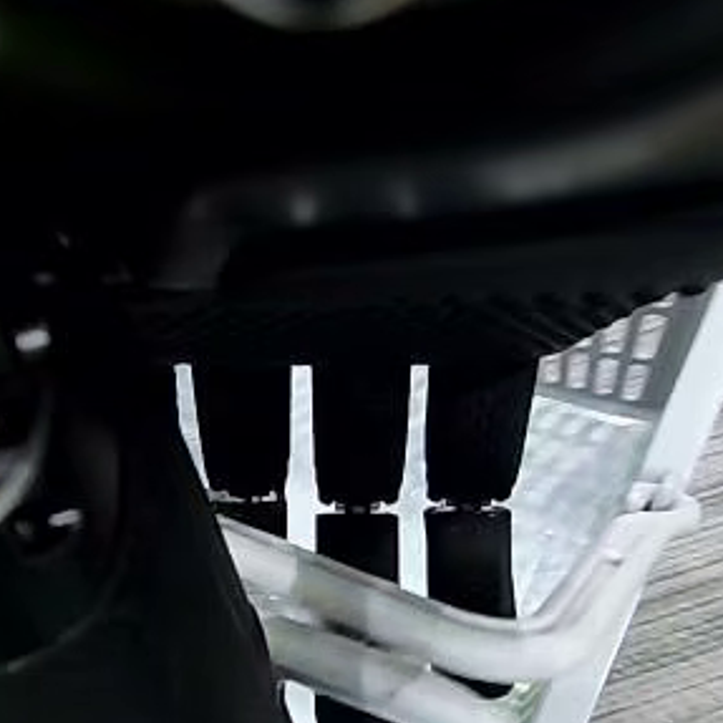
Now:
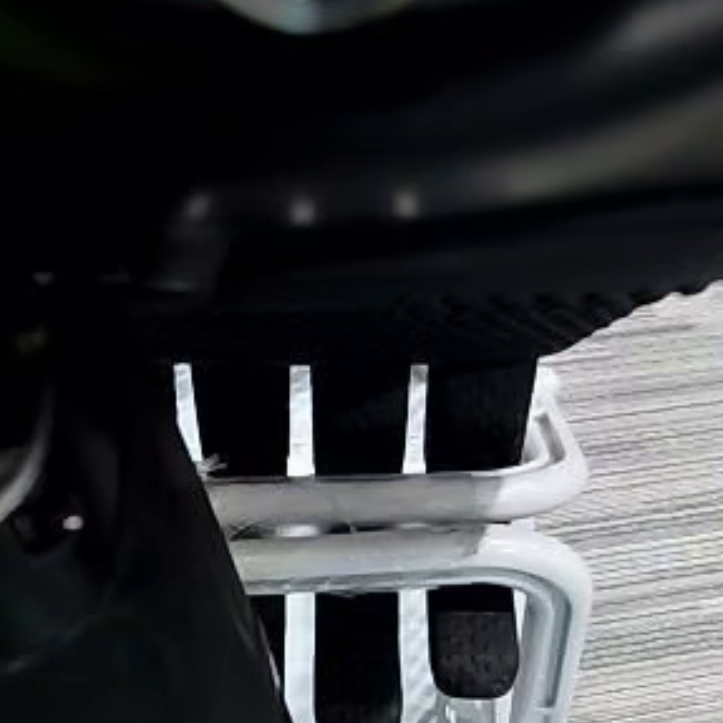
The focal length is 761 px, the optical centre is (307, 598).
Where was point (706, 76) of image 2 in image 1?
on the gripper
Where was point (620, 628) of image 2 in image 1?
out of view
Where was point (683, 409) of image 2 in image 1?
out of view
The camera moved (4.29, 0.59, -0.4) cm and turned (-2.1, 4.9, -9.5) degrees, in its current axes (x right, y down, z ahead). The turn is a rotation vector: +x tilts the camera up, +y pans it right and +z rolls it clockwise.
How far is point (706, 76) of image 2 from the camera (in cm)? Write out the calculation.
Same point in image 1: it moves with the camera, so can't triangulate
Depth: about 4.7 cm
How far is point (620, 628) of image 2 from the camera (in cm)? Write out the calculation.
Same point in image 1: out of view, so can't triangulate
Depth: about 72.7 cm
